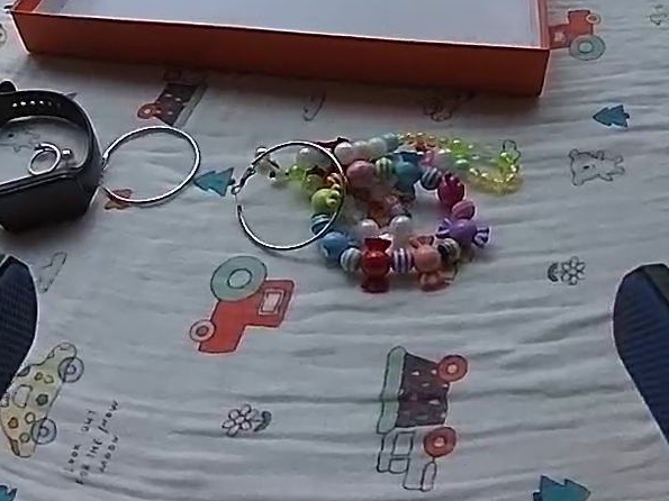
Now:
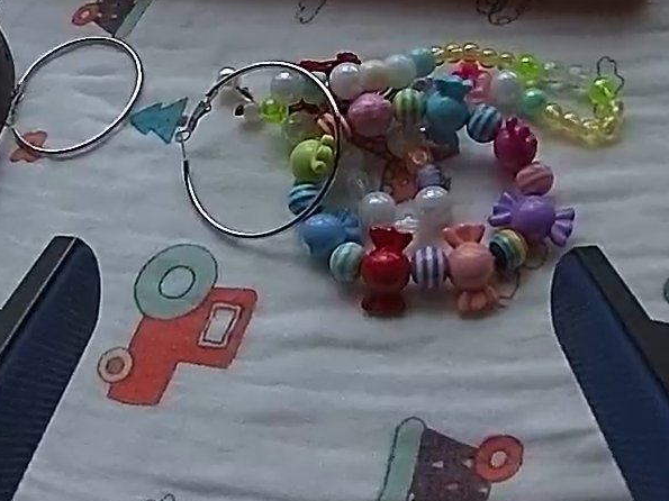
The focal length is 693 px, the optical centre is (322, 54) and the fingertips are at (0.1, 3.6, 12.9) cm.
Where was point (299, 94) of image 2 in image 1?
[313, 163]
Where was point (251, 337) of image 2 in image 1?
[292, 307]
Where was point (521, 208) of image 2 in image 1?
[456, 226]
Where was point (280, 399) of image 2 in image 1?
[313, 341]
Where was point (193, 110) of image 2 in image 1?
[240, 175]
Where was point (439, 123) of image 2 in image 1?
[403, 178]
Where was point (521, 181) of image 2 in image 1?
[455, 211]
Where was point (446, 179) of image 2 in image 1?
[409, 212]
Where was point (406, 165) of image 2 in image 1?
[383, 205]
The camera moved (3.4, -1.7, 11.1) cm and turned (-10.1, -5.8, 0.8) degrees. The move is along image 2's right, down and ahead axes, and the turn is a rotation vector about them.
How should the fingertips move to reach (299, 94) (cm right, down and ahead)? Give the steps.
Same point in image 1: (313, 163)
Lens distortion: small
Without the rotation = (313, 163) rotated by (10.1, 5.8, -0.8) degrees = (384, 40)
Parallax in x = 384 − 299 = 85 px
Pixels from centre = 384 − 322 = 62 px
Depth = (focal length × move right − pixels from centre × move ahead) ÷ parallax = (693 × 3.4 − 62 × 11.1) ÷ 85 = (2356.2 − 688.2) ÷ 85 = 1668 ÷ 85 = 19.6 cm
Right of the camera = (x − centre x) × depth ÷ focal length = (299 − 322) × 19.6 ÷ 693 = -0.7 cm
Down from the camera = (y − centre y) × depth ÷ focal length = (94 − 54) × 19.6 ÷ 693 = 1.1 cm
From the fingertips = (right, down, depth) − fingertips = (-0.7, 1.1, 19.6) − (0.1, 3.6, 12.9) = (-0.8, -2.5, 6.7) cm
Between the fingers? no
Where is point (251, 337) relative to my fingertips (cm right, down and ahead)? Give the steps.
Same point in image 1: (292, 307)
Lens distortion: significant, but it mostly cancels in the depth
Without the rotation = (292, 307) rotated by (10.1, 5.8, -0.8) degrees = (365, 176)
Parallax in y = 176 − 337 = -161 px
Pixels from centre = 176 − 54 = 122 px
Depth = (focal length × move down − pixels from centre × move ahead) ÷ parallax = (693 × (-1.7) − 122 × 11.1) ÷ (-161) = (-1178.1 − 1354.2) ÷ (-161) = -2532.3 ÷ (-161) = 15.7 cm
Right of the camera ≈ -1.7 cm
Down from the camera ≈ 6.8 cm
From the fingertips = (right, down, depth) − fingertips = (-1.7, 6.8, 15.7) − (0.1, 3.6, 12.9) = (-1.8, 3.2, 2.8) cm
Between the fingers? no
